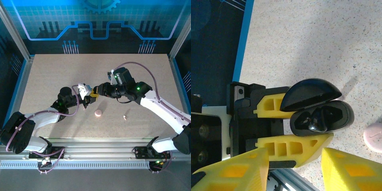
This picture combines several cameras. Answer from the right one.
how about the open black charging case at (343,113), is it farther than 21 centimeters from the camera
(Y/N) -> N
Distance from camera: which is greater, the point at (194,24) or the point at (268,92)? Use a full sentence. -> Between the point at (194,24) and the point at (268,92), the one lying at greater depth is the point at (194,24).
how far between the point at (194,24) and the open black charging case at (343,113)
A rough figure will do. Use a full sentence. -> The distance of the point at (194,24) from the open black charging case at (343,113) is about 66 centimeters.
camera to the point at (216,173) distance pls
A rough figure will do. Use a full sentence. -> The range from the camera to the point at (216,173) is 6 centimeters.
Please estimate how far the point at (266,119) lies from the point at (268,92). A rough figure will do. Use a full sentence. -> The point at (266,119) and the point at (268,92) are 4 centimeters apart.
What's the distance from my viewpoint to the point at (266,119)? A rough figure will do. Use a full sentence. -> The point at (266,119) is at a depth of 17 centimeters.
